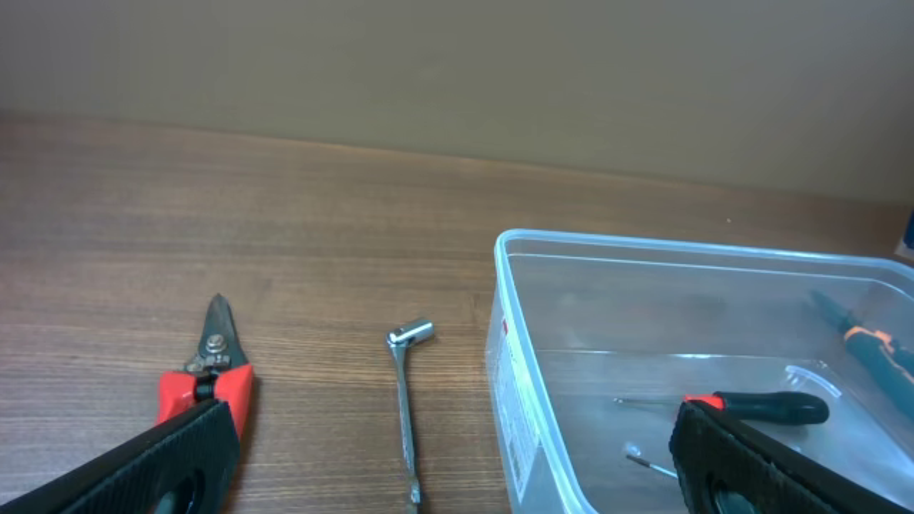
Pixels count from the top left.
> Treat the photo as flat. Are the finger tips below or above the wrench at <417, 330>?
below
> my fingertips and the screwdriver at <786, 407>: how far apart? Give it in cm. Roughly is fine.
32 cm
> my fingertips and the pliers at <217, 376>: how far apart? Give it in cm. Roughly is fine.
23 cm
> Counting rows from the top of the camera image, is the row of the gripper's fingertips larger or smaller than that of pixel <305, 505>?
smaller
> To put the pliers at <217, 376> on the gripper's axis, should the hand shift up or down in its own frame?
down
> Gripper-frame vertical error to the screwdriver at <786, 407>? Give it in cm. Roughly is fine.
15 cm down
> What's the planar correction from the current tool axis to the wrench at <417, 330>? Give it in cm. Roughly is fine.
3 cm left, then 12 cm down
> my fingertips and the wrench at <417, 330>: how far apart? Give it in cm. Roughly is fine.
23 cm
